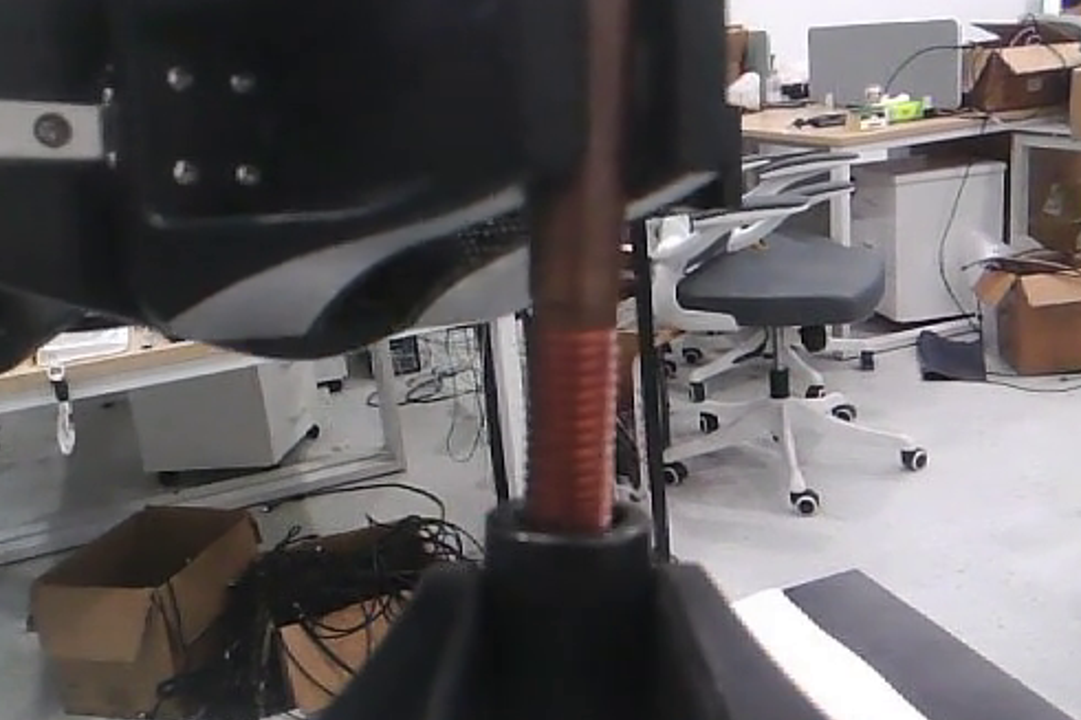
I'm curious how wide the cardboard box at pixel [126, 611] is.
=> 0.32 metres
